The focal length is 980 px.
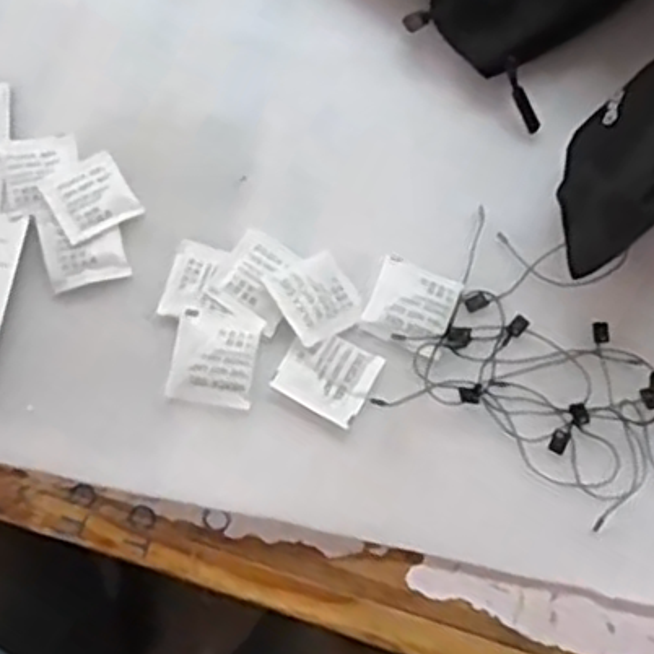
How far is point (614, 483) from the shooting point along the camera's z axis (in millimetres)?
452

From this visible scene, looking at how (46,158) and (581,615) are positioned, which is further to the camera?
(46,158)

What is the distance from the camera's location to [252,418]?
1.488 feet

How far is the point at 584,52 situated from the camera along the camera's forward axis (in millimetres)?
501

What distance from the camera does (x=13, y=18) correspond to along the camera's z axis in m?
0.52

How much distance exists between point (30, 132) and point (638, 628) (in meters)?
0.38

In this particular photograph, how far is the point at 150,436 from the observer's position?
0.45 metres

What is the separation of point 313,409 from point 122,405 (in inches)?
3.52

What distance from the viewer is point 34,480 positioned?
0.45 m

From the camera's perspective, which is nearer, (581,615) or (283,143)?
(581,615)

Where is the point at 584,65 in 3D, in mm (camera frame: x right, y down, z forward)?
(132, -134, 501)

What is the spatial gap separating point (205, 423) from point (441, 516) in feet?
0.38

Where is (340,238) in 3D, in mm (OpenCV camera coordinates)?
(6, -44, 484)

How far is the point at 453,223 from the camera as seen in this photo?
1.604ft

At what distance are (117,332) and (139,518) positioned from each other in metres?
0.09

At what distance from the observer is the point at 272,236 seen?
0.48 metres

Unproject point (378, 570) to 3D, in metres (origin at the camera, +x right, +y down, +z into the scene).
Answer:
(0.022, 0.108, 0.446)

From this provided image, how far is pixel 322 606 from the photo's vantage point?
446 mm

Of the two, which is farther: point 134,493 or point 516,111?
point 516,111

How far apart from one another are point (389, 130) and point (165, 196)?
4.74 inches

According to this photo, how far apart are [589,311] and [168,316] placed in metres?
0.20
